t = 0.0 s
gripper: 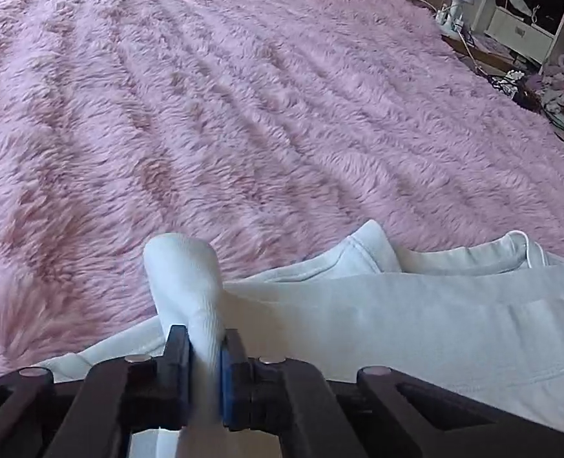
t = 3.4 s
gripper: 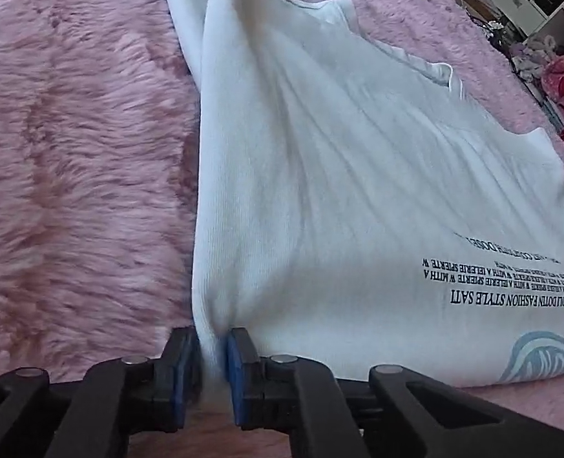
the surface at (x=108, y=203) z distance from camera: 6in.
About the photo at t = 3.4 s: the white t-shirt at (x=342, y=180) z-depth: 9in.
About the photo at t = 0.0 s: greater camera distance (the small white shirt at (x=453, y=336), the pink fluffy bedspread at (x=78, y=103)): The pink fluffy bedspread.
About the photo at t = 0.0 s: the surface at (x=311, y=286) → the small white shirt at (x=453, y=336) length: 3in.
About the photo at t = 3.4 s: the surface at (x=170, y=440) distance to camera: 5in.
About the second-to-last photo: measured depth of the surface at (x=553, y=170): 24in.
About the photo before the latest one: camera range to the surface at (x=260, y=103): 17in.
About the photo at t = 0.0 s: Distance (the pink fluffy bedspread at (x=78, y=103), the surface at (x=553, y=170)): 24in.
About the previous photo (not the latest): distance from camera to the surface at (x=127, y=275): 8in.
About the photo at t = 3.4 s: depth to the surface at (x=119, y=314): 5in.
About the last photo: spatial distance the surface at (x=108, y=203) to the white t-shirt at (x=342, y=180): 5in.
